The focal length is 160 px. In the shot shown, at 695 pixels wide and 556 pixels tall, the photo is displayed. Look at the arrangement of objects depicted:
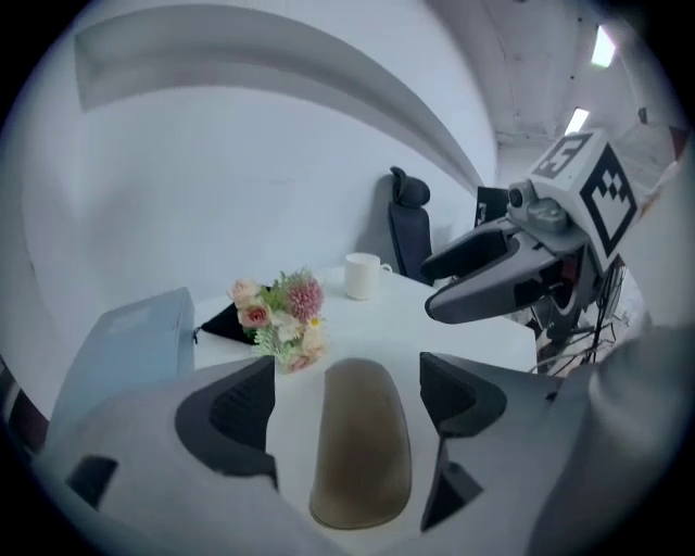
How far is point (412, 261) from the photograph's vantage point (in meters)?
0.738

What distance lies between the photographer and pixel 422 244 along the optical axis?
0.827 meters

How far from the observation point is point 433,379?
6.9 cm

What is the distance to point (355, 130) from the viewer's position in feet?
1.754

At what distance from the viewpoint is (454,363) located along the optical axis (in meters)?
0.064

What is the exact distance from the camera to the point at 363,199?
66.8cm

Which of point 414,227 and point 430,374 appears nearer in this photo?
point 430,374

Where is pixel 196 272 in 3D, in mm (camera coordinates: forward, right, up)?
(357, -417, 9)

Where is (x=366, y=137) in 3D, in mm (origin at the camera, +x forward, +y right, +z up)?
(575, 80, 587)

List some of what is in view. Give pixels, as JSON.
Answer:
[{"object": "brown oblong pouch", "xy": [361, 440]}]

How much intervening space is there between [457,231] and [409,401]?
197.5 centimetres

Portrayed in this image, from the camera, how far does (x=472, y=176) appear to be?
1.433 m

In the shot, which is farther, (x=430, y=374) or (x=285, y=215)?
(x=285, y=215)

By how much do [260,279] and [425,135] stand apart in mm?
1263

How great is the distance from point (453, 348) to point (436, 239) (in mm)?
1224

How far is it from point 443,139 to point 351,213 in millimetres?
929

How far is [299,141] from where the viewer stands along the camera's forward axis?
1.408ft

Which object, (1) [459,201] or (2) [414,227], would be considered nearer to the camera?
(2) [414,227]
